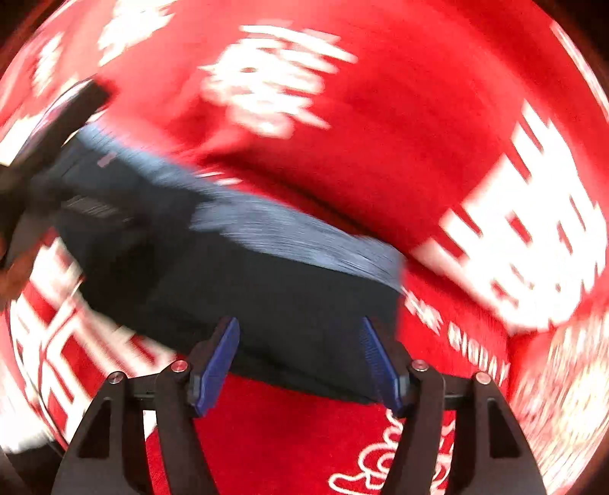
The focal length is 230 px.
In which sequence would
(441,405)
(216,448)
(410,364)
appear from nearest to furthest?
(441,405)
(410,364)
(216,448)

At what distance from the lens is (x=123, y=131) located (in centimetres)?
31.4

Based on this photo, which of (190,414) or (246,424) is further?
(246,424)

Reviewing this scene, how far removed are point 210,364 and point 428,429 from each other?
0.257ft

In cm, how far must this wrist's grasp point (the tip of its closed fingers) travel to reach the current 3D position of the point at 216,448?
15.3

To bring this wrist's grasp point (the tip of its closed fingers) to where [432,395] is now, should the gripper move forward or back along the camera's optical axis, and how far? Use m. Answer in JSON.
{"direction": "back", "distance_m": 0.071}

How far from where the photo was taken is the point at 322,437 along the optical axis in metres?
0.171

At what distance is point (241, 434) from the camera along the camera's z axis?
159 millimetres

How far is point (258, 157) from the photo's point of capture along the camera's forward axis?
302 millimetres

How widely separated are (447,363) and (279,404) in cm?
22.6

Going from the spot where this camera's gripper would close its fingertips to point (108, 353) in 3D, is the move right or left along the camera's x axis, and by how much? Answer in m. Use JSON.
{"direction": "left", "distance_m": 0.197}

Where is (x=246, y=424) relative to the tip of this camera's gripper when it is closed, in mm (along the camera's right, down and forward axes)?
(-47, 111, 36)

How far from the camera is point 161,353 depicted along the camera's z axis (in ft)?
0.593

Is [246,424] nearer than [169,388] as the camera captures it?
No

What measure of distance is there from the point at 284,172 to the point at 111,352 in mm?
308

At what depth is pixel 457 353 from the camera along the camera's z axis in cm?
25.6

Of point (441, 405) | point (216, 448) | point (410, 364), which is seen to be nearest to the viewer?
point (441, 405)

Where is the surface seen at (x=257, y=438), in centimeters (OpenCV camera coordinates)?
(-3.7, 16.0, 16.0)

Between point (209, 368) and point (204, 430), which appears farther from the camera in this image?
point (204, 430)

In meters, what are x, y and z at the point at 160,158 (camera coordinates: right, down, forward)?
(-0.226, -0.163, 0.307)

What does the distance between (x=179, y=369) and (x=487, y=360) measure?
43.0 centimetres

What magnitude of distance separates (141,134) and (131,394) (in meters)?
0.443

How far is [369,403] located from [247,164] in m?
0.341

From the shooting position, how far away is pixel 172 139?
315mm

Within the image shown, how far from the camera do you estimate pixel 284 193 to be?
319 mm

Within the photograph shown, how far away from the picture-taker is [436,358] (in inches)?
9.58

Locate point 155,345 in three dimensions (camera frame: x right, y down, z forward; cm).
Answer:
(-13.8, 8.4, 18.3)
